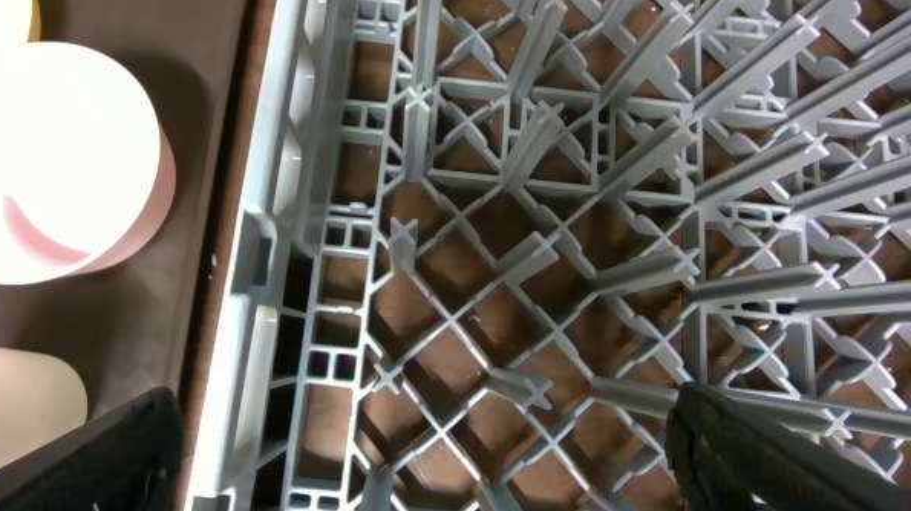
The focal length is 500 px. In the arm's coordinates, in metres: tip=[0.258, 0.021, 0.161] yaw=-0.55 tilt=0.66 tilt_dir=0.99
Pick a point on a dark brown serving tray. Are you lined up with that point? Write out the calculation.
Dark brown serving tray: pixel (103, 318)
Spot straight below the gripper: (409, 390)
Gap right in the picture: about -0.162 m
Gap up in the picture: about 0.035 m
Picture right, in the arm's axes = (cos(yaw), sin(yaw)) = (cos(-0.55), sin(-0.55)) = (0.853, -0.523)
Picture up, in the arm's axes = (-sin(yaw), cos(yaw)) = (0.523, 0.853)
Move = gap right * picture right + gap up * picture up = -0.162 * (0.853, -0.523) + 0.035 * (0.523, 0.853) = (-0.120, 0.115) m
Target = tip + move = (0.258, 0.021) + (-0.120, 0.115) = (0.138, 0.136) m
Length of the move = sqrt((-0.120)^2 + 0.115^2) = 0.166 m
Lined up (within 0.02 m)? 0.166 >= 0.02, so no
